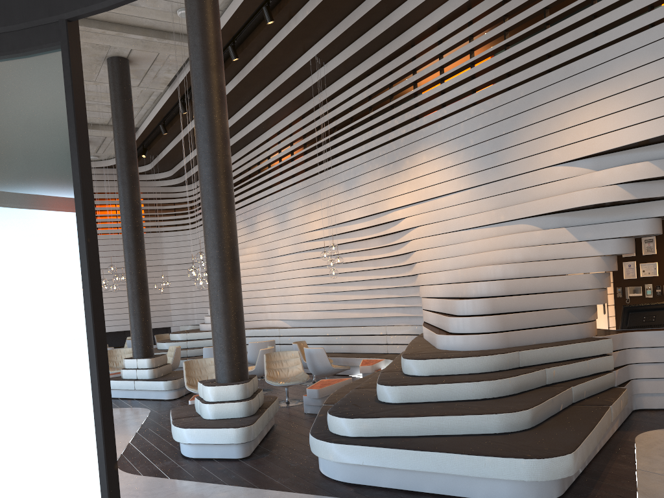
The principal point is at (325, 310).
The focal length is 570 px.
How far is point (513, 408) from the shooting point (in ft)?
15.5

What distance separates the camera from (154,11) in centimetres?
881

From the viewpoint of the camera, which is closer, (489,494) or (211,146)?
(489,494)

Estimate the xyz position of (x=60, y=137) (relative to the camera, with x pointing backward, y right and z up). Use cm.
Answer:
(-166, -77, 51)

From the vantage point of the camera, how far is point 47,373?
1.71 m

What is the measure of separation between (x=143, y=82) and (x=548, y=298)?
8951 millimetres

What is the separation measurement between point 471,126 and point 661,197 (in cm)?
259

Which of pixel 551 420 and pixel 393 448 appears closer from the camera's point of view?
pixel 393 448

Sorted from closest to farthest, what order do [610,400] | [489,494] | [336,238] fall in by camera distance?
[489,494] < [610,400] < [336,238]

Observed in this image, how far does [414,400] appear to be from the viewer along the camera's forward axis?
521cm

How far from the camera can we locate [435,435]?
15.5 feet

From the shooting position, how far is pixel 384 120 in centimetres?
924

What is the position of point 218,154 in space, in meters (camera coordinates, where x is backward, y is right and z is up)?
(-6.26, -1.17, 1.71)

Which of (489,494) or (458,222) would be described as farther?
(458,222)

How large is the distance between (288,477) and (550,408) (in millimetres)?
2398

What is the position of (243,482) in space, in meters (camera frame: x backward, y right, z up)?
(-5.10, -0.73, -1.53)

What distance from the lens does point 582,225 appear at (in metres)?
6.47

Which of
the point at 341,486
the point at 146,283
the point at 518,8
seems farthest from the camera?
the point at 146,283

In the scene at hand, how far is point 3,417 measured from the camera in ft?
5.70

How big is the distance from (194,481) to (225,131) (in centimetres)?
371

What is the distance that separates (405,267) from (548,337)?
3.83 metres

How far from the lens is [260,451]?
19.9 feet

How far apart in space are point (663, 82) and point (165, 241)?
15.2 metres
